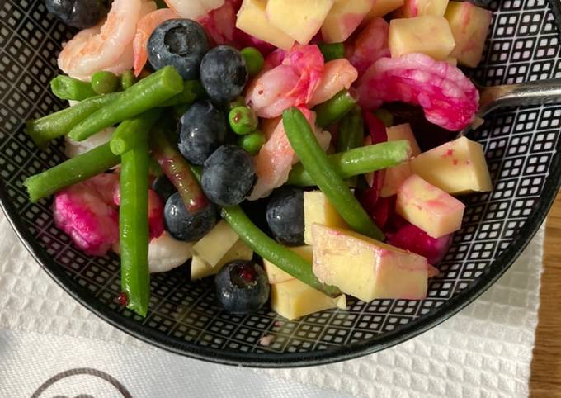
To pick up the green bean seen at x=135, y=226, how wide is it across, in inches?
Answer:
~0.3in
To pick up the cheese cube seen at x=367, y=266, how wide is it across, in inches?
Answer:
~0.6in
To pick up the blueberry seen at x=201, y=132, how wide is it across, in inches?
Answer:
~0.7in
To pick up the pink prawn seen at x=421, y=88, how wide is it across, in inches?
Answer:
~0.5in
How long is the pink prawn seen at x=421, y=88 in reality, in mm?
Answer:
~34mm
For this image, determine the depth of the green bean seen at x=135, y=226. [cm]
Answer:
~26.2cm
